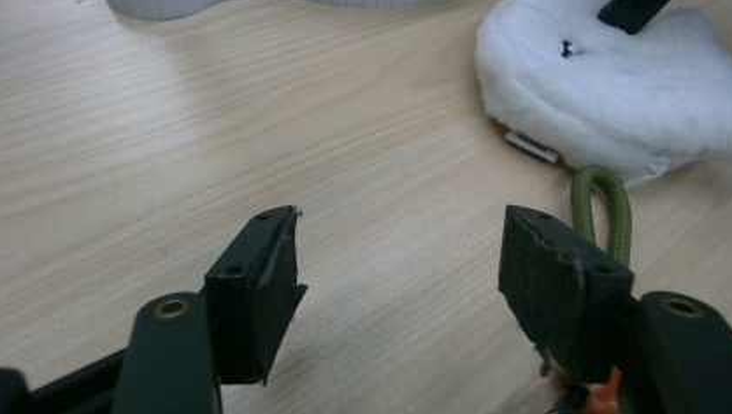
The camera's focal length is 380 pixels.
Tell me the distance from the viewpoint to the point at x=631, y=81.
About 17.1cm.
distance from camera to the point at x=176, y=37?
About 20.6cm from the camera.
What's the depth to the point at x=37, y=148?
It's roughly 15.2cm from the lens.
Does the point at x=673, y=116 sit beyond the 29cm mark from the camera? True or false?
false
